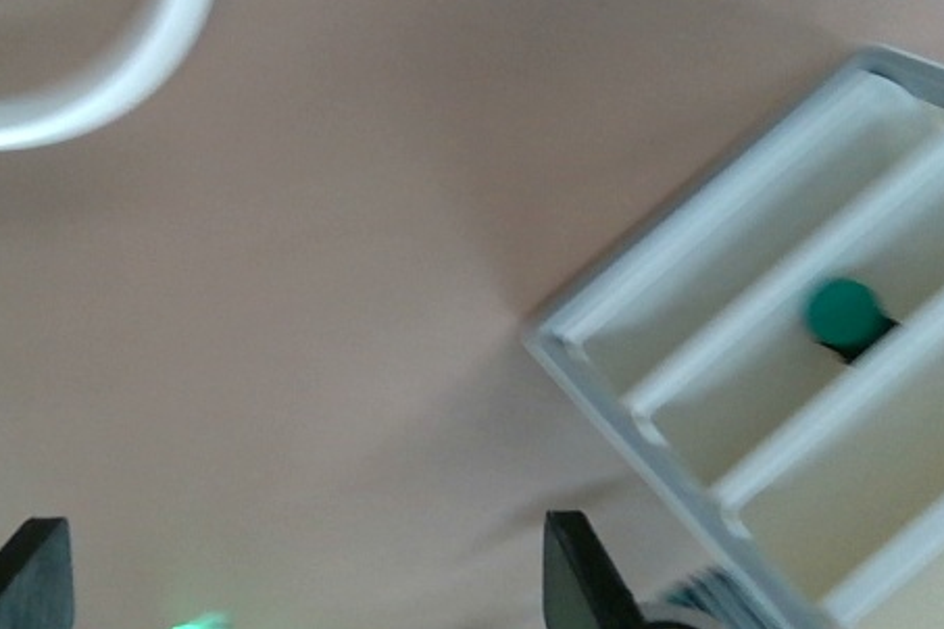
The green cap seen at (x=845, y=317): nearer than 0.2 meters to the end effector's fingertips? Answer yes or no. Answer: No.
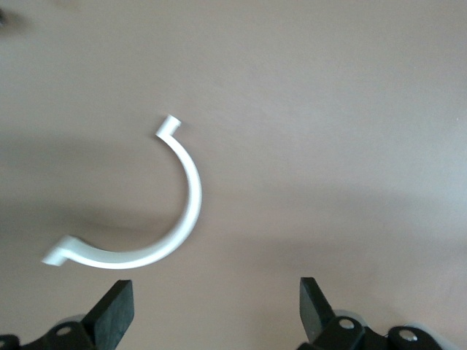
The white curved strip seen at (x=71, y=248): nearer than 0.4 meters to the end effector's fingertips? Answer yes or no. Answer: Yes.
